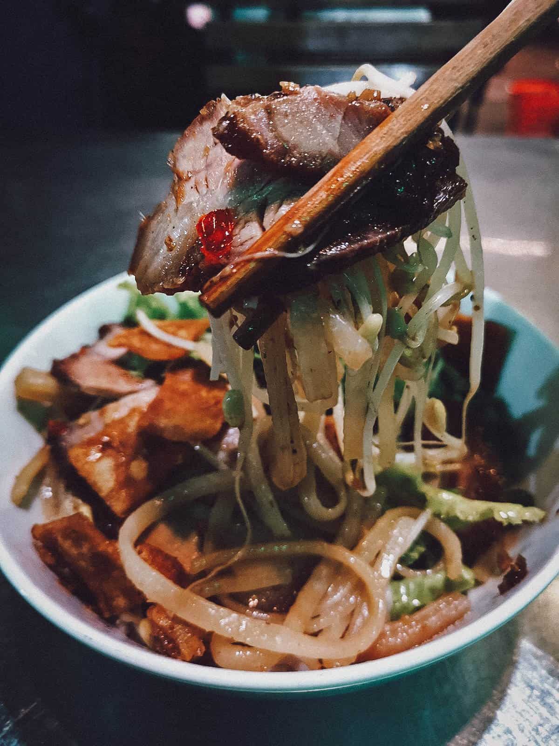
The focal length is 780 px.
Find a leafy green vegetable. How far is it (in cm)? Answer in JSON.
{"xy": [449, 500], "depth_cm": 21.5}
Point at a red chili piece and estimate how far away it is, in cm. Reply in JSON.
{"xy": [216, 235], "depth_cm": 17.3}
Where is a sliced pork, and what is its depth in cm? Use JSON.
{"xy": [273, 177], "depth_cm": 17.6}
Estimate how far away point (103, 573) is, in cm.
19.8
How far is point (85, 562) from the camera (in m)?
0.200
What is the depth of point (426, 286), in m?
0.190
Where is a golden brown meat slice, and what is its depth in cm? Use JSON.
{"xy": [125, 460], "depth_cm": 22.3}
